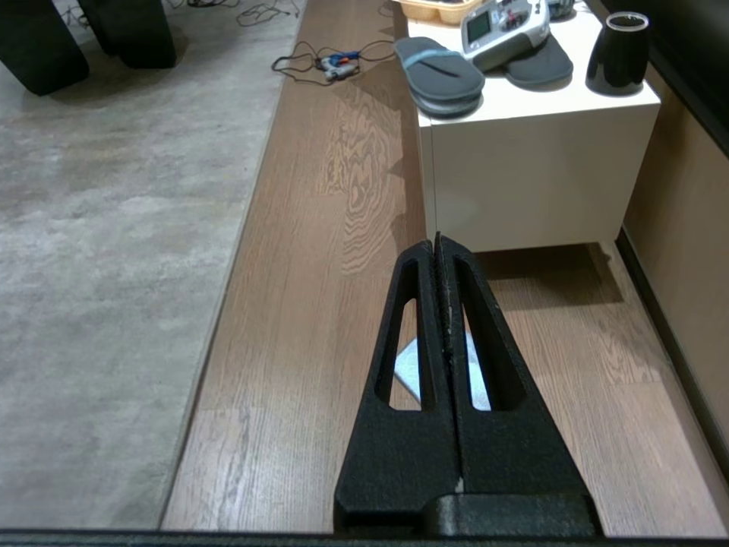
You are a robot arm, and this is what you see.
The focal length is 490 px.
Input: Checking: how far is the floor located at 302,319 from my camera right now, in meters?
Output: 1.061 m
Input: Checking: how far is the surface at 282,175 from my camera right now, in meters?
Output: 1.428 m
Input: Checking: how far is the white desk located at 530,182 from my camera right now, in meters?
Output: 0.857 m
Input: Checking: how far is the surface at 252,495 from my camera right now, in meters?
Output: 0.825 m
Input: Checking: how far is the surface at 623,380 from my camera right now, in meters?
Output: 0.865 m
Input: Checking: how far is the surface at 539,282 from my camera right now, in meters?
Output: 1.040 m
